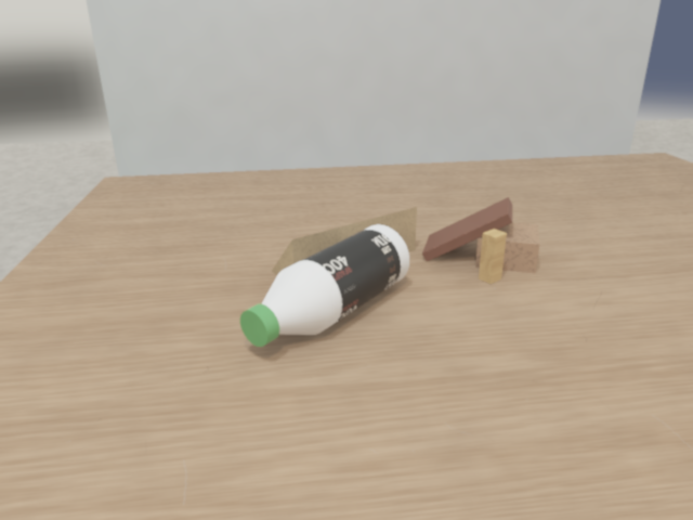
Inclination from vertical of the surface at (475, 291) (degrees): 90
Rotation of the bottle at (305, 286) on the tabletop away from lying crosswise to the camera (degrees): 52
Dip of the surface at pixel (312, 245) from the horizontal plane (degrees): 90
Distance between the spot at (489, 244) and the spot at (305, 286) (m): 0.200
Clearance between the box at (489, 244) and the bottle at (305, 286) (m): 0.075
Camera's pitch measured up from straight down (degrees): 66
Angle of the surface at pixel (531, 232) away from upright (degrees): 90
